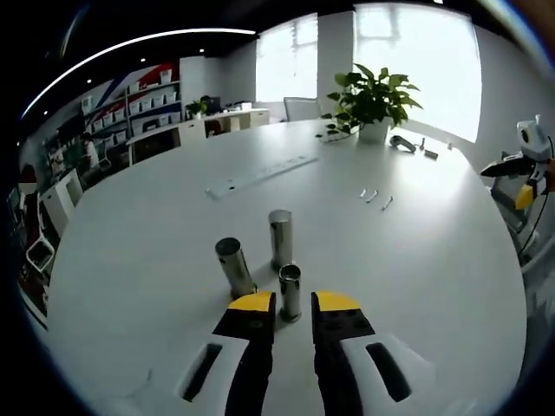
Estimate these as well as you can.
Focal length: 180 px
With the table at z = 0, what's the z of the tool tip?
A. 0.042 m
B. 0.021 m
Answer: A
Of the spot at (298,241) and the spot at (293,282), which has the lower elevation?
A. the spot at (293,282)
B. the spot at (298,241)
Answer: B
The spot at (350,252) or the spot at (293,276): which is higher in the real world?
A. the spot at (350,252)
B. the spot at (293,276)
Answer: B
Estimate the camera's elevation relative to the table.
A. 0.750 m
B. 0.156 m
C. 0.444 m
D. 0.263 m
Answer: B
